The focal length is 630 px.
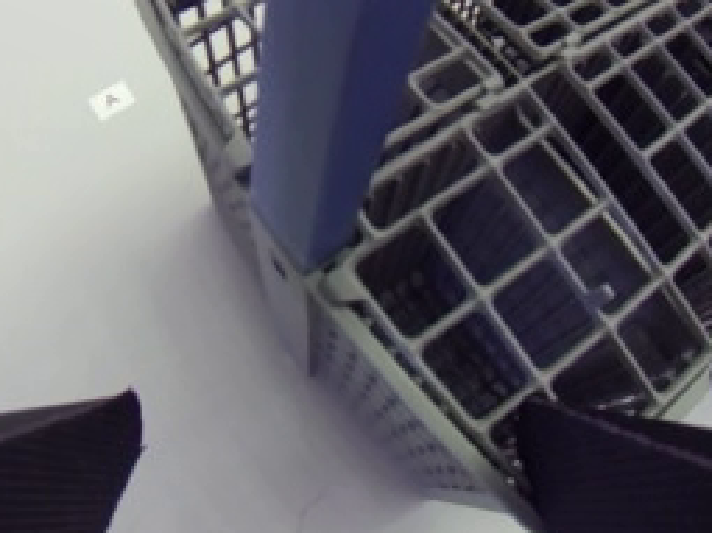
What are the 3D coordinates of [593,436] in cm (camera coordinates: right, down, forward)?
(3.3, 2.3, 8.1)

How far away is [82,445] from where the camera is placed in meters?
0.085

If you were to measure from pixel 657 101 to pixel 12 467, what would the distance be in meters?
0.148

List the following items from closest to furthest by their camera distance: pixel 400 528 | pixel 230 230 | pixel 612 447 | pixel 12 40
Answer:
1. pixel 612 447
2. pixel 400 528
3. pixel 230 230
4. pixel 12 40

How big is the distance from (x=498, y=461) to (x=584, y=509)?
3.0 cm

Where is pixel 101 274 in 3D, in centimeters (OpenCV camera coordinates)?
(-9.8, 0.4, 23.2)

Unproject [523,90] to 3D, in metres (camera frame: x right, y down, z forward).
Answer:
(0.037, -0.039, 0.133)

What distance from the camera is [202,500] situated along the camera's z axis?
0.208 metres

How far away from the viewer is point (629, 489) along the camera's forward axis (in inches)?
2.74

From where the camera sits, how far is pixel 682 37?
0.475 ft

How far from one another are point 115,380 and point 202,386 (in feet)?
0.108

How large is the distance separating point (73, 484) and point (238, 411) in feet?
0.456

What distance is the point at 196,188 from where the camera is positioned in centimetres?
24.7

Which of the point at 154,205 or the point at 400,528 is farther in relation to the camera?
the point at 154,205

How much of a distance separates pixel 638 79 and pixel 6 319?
232mm

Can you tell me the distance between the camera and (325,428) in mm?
220

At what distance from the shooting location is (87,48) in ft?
0.874

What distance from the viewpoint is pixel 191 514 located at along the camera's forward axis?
0.206 metres

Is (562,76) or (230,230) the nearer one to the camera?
(562,76)

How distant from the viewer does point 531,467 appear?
0.105 metres

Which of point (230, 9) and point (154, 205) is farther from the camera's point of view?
point (154, 205)

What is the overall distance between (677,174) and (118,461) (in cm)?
13.2

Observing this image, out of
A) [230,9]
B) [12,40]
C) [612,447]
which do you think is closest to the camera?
[612,447]
